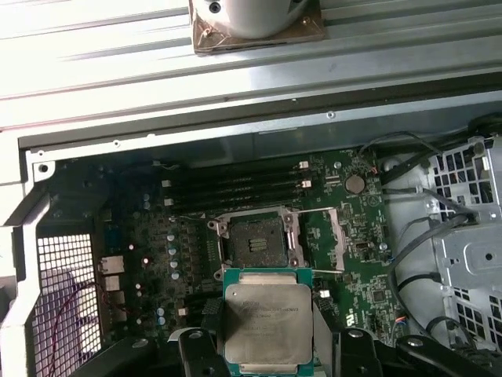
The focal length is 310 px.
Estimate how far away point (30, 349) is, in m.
0.198
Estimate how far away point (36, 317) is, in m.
0.218
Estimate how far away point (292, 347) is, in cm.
15.6
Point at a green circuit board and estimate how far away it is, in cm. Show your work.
Position in the image: (162, 211)
Edge pixels: (124, 268), (390, 244)
Size in the image = √((390 - 124)² + (268 - 244)²) = 267 px
Physical size ≈ 28.4 cm
Depth = focal length · physical size / size in the image = 310 · 28.4 / 267 = 33.0 cm
